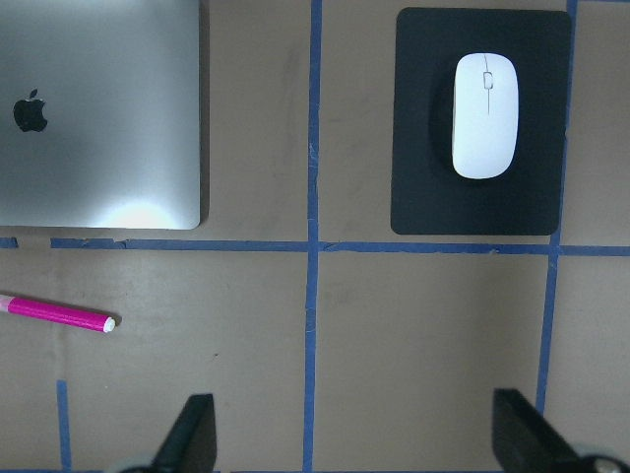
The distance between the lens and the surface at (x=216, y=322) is 17.8 in.
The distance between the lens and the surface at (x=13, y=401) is 18.0 in.
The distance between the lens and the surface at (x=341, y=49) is 16.5 in.
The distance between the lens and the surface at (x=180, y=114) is 16.4 in.
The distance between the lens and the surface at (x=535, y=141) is 17.1 in.
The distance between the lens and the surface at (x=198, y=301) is 17.6 in.
